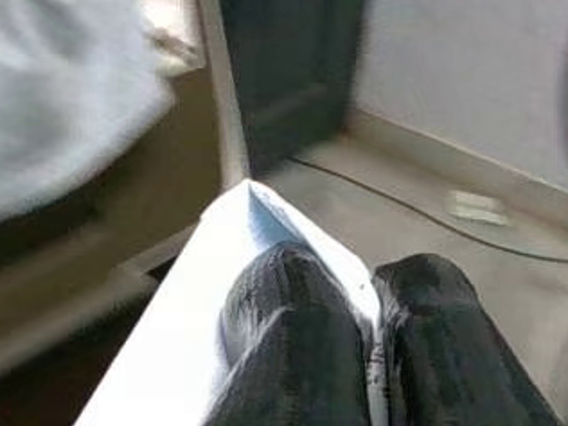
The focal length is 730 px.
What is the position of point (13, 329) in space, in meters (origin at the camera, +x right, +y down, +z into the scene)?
(-0.152, 0.066, 0.413)

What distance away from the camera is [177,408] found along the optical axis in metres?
0.095

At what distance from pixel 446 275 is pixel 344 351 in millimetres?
23

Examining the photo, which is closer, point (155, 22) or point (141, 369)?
point (141, 369)

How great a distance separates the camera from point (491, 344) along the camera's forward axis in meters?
0.074

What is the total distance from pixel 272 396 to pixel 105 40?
35.7cm

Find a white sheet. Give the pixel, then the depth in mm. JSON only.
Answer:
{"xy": [173, 419], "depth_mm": 94}

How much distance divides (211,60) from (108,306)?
17.6 centimetres

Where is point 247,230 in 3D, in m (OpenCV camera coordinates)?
(-0.005, 0.003, 0.108)

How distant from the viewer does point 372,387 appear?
7.8cm

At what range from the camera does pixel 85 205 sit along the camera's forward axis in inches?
16.74

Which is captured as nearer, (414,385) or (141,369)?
(414,385)

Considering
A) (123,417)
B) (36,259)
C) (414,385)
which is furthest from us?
(36,259)

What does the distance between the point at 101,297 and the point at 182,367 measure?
38.0cm

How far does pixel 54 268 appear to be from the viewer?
0.421 m

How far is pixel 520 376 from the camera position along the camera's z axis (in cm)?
7.1

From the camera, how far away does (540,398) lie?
6.9 centimetres

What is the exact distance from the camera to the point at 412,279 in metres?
0.089
